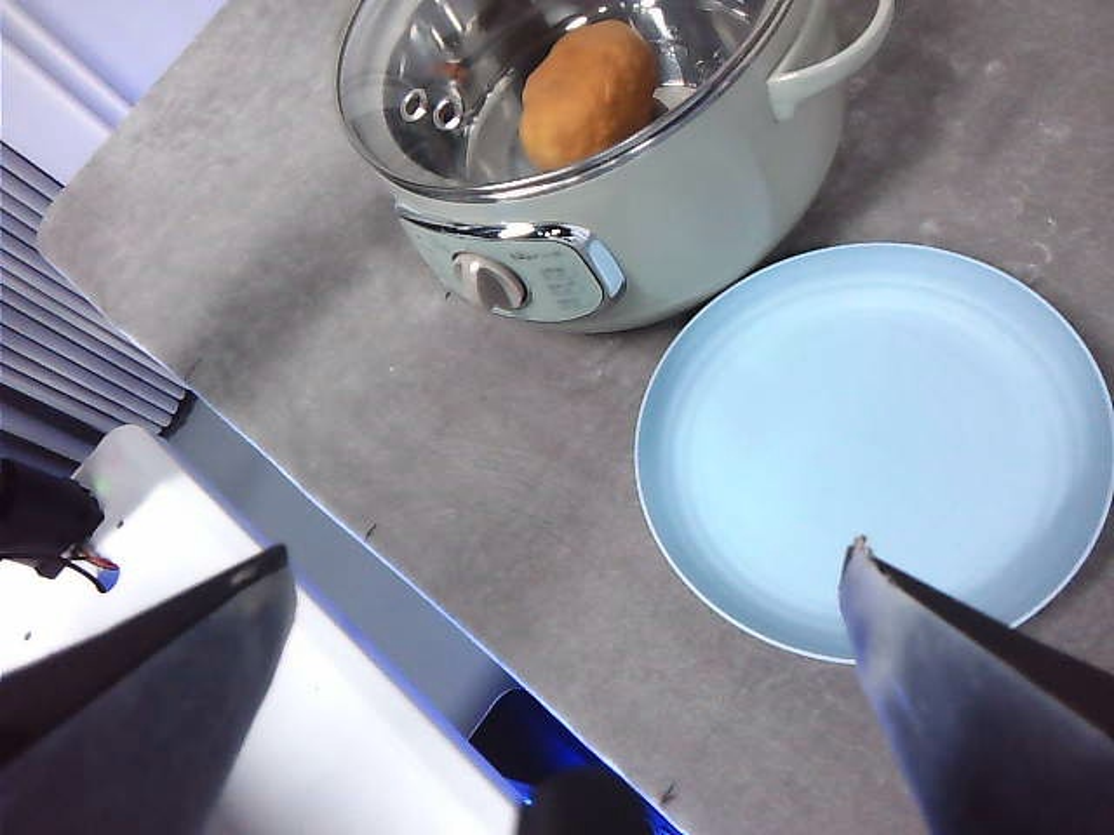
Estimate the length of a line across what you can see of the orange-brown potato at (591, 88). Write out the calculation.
Actual size ≈ 7.5 cm
Edge pixels: (522, 118), (655, 61)
Size in the image = sqrt((655 - 522)^2 + (118 - 61)^2) = 145 px
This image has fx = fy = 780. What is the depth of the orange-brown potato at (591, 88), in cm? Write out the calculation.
Depth = focal length * actual size / size in the image = 780 * 7.5 / 145 = 40.3 cm
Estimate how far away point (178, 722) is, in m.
0.097
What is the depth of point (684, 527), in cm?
37.7
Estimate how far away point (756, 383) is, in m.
0.400
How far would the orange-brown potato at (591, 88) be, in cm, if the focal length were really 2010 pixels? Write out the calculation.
Depth = focal length * actual size / size in the image = 2010 * 7.5 / 145 = 104.0 cm
